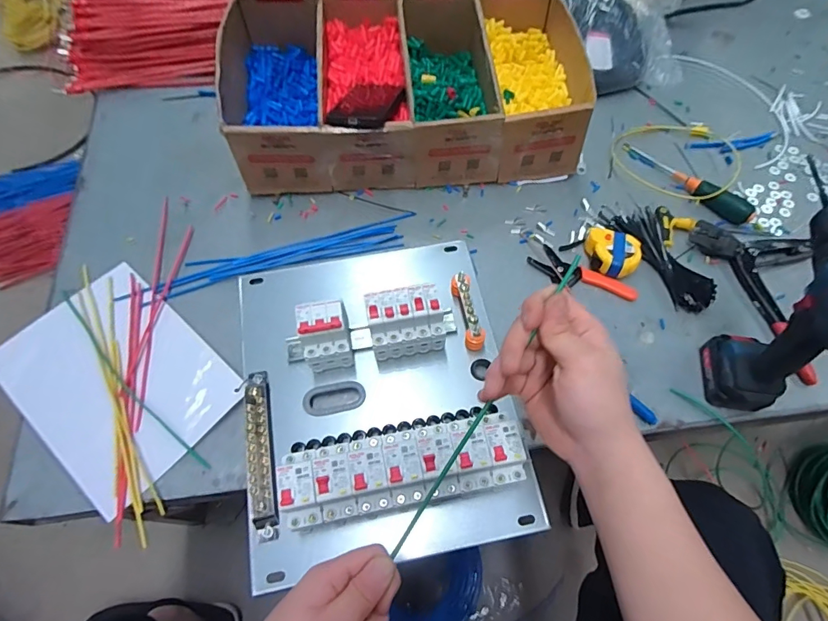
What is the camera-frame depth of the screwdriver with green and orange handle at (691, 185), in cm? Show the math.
Opposite edges: (625, 150), (754, 215)
True span parallel to the image plane ≈ 22.9 cm
Span in pixels = √((754 − 625)² + (215 − 150)²) = 144 px
Focal length ≈ 450 px
Distance from the camera = focal length × true span / span in pixels = 450 × 22.9 / 144 = 71.6 cm
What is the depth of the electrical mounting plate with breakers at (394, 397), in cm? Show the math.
Opposite edges: (336, 259), (405, 561)
True span parallel to the image plane ≈ 37.1 cm
Span in pixels = √((405 − 336)² + (561 − 259)²) = 310 px
Distance from the camera = focal length × true span / span in pixels = 450 × 37.1 / 310 = 53.9 cm
